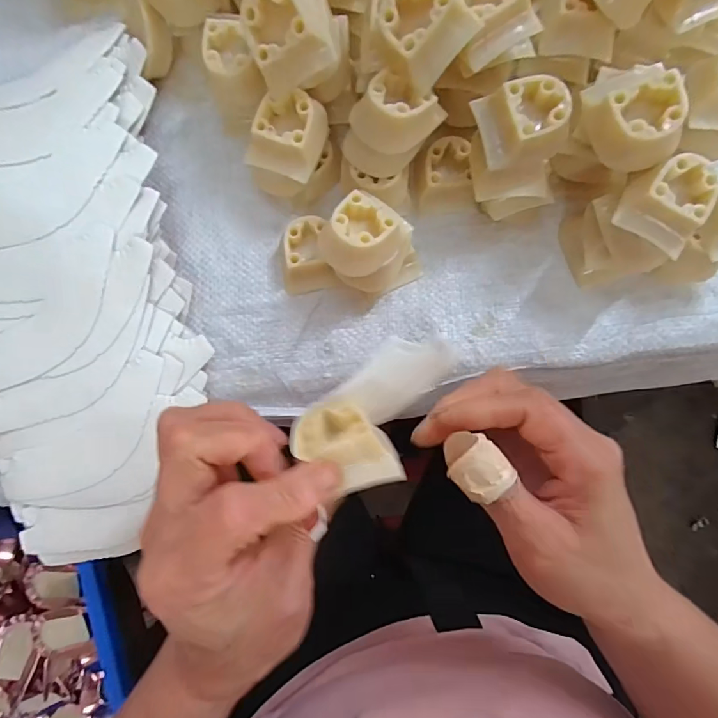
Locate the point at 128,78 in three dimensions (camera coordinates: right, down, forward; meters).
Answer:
(-0.138, -0.166, 0.269)

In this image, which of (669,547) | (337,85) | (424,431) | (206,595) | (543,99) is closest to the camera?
(206,595)

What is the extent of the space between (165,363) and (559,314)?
23.2 cm

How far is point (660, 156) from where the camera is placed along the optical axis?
23.2cm

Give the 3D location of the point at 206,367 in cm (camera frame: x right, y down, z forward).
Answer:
(-9.0, 0.5, 26.0)

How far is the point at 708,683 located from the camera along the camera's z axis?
0.200 m

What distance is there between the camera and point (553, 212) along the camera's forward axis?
0.294 meters

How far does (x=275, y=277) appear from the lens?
27.5 centimetres

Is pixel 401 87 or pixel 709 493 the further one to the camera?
pixel 709 493

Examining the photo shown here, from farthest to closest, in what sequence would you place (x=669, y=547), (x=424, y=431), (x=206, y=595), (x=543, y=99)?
1. (x=669, y=547)
2. (x=543, y=99)
3. (x=424, y=431)
4. (x=206, y=595)

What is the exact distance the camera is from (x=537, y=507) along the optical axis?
7.13 inches

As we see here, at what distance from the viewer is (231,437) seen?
0.509 ft

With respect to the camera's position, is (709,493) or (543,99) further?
(709,493)

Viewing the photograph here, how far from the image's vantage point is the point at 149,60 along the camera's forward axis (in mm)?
273

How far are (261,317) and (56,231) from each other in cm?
12.0

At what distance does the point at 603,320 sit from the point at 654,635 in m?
0.167

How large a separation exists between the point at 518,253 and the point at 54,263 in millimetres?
267

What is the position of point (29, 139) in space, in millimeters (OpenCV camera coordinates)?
(-185, -122, 248)

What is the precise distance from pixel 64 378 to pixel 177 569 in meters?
0.153

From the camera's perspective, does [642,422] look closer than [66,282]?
No

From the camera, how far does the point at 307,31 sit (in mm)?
220

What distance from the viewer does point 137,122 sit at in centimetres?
27.2

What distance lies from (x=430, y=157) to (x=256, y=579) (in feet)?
0.812
